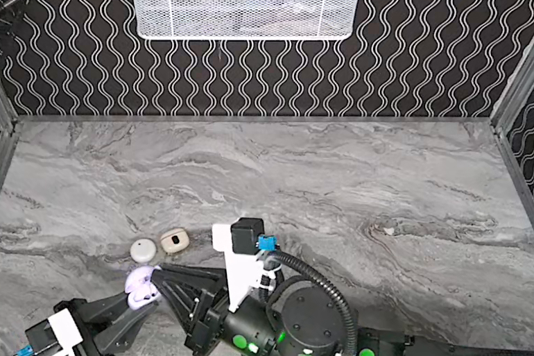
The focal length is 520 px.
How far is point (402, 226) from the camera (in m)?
1.047
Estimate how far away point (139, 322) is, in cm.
61.6
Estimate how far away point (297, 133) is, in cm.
120.4
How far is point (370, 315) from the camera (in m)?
0.929
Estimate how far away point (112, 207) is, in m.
1.075
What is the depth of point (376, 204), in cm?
108.5
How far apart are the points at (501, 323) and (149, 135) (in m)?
0.808
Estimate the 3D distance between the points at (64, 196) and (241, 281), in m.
0.679
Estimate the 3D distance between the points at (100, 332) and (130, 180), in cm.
56.5
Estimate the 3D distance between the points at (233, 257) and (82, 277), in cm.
53.9
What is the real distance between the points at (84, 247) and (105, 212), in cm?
8.7
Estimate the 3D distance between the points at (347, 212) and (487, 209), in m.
0.294
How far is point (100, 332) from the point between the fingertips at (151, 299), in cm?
6.7
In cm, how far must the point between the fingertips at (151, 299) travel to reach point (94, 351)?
8.4
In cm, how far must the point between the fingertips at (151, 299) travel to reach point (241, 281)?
14.0
